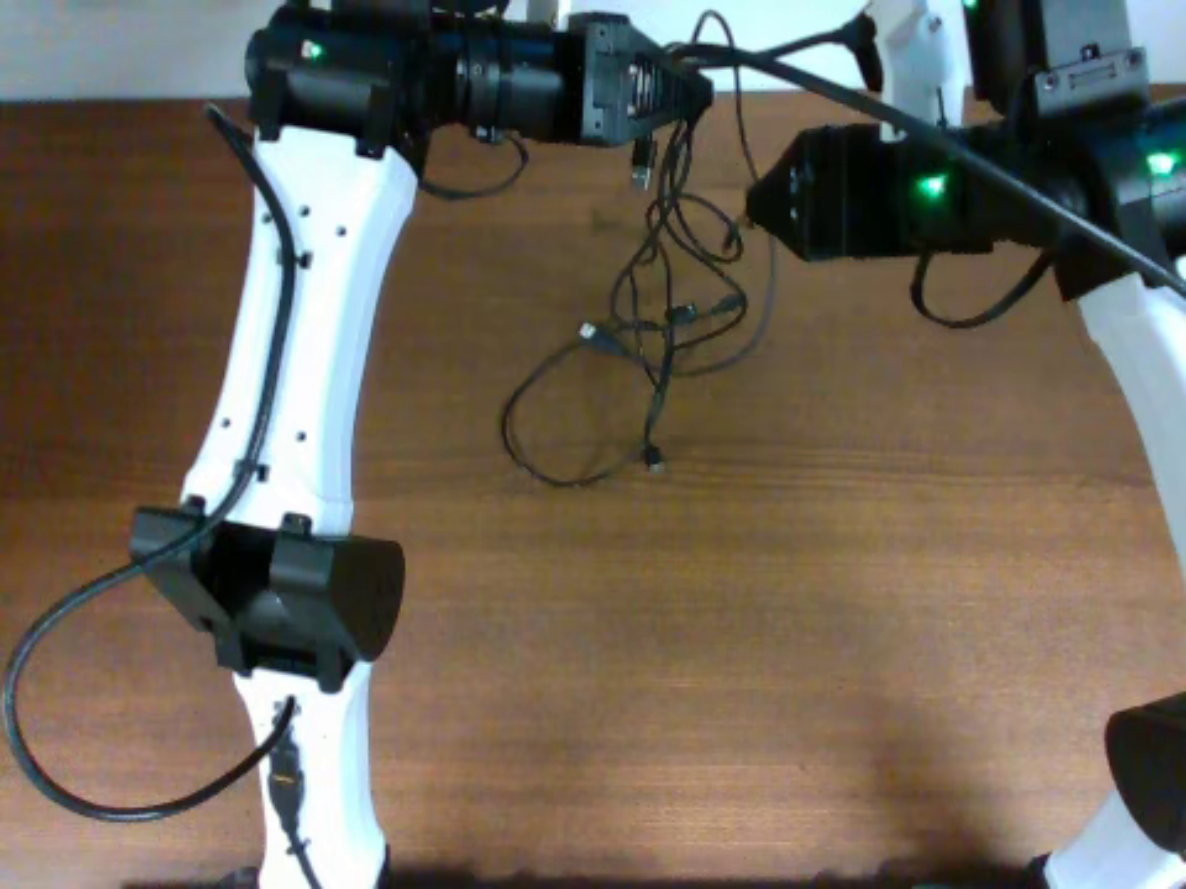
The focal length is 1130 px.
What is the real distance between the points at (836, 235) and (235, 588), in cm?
34.4
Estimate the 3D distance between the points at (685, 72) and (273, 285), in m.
0.287
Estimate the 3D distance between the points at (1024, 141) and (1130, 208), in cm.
9.8
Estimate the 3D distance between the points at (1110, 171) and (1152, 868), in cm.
34.5
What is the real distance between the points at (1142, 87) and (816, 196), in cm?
16.1
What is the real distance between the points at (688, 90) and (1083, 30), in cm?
25.5
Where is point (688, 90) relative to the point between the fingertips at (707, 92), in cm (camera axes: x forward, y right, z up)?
-0.7, -1.2, -0.1
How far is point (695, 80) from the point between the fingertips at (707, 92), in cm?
1.4
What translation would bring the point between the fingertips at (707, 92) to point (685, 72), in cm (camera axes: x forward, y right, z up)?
-1.6, -1.4, 0.6
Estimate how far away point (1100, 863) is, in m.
0.614
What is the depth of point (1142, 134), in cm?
42.8
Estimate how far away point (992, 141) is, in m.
0.522
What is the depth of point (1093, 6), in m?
0.463
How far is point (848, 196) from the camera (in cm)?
56.2
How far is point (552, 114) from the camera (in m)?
0.616
